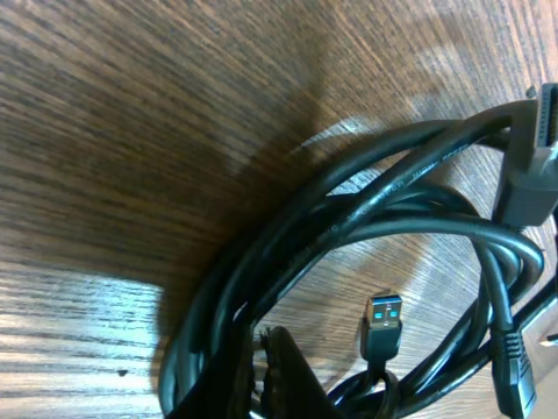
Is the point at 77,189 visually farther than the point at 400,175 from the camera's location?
No

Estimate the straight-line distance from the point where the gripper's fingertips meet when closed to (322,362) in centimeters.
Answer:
7.5

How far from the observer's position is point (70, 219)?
6.6cm

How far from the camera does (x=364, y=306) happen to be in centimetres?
15.1

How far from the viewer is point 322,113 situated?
0.084 m

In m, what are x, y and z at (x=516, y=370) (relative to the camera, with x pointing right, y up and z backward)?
(0.081, -0.055, -0.131)

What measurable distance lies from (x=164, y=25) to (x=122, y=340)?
7.1 cm

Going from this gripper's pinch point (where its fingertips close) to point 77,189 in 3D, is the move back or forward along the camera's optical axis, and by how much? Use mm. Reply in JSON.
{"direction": "back", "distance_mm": 31}

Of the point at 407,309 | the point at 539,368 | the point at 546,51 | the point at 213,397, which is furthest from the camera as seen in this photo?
the point at 539,368

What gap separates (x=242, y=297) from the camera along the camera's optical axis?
0.090 metres

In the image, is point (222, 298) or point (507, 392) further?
point (507, 392)

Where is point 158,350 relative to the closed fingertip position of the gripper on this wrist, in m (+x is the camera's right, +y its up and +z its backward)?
(-0.027, -0.004, -0.004)

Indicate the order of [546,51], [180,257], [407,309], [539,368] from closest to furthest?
1. [180,257]
2. [546,51]
3. [407,309]
4. [539,368]

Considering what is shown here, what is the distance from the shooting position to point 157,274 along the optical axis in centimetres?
8.4

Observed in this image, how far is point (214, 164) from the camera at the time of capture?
7.6cm

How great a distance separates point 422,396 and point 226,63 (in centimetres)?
14.6

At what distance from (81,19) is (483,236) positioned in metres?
0.104

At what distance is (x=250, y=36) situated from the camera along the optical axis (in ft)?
0.216

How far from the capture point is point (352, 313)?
0.149 metres

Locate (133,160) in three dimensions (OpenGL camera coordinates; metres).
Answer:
(-0.026, 0.009, -0.066)

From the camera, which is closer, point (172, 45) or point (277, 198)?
point (172, 45)

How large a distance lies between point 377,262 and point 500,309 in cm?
4.1

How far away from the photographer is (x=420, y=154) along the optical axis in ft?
0.296

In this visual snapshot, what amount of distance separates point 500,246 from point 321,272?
0.051 m

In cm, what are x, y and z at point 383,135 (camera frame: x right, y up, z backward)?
(2.6, 1.8, -9.4)

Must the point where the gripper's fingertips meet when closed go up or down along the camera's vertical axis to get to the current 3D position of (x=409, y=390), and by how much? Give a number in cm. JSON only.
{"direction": "down", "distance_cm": 3.9}
